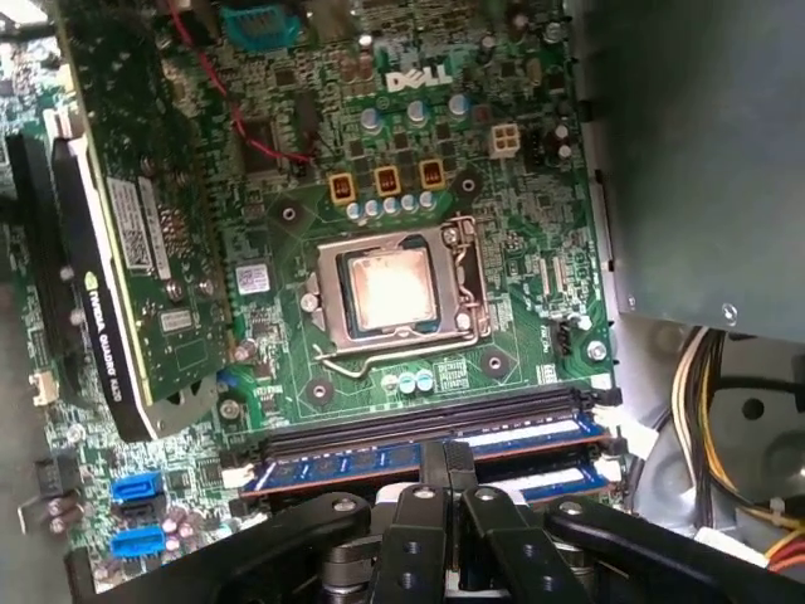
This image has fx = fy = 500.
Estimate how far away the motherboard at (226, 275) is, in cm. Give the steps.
Actual size ≈ 24.3 cm
Endpoints: (19, 302), (593, 228)
Size in the image = √((593 - 19)² + (302 - 228)²) = 579 px
Depth = focal length · actual size / size in the image = 500 · 24.3 / 579 = 21.0 cm
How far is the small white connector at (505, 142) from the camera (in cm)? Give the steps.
Actual size ≈ 1.3 cm
Endpoints: (505, 123), (505, 157)
Size in the image = 157 - 123 = 34 px
Depth = focal length · actual size / size in the image = 500 · 1.3 / 34 = 19.1 cm
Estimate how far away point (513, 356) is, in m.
0.210
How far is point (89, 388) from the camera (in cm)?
21.0
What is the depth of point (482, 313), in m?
0.207
